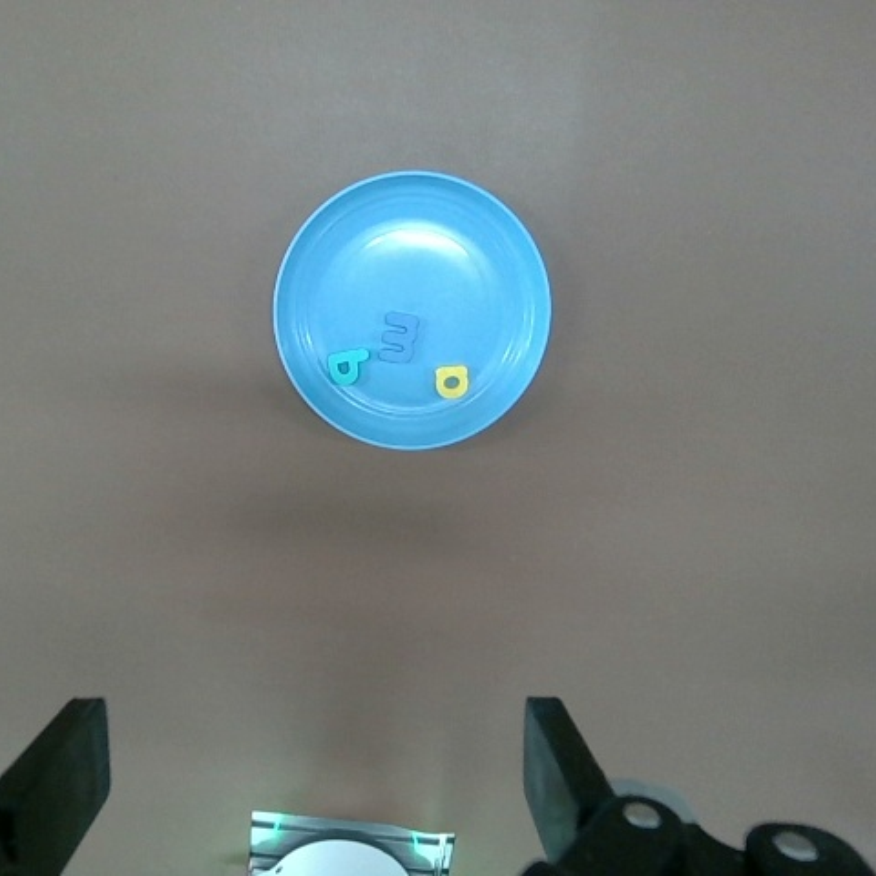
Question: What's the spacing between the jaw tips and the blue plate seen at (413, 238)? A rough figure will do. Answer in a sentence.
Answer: Distance from the claw tips to the blue plate seen at (413, 238) is estimated at 40 centimetres.

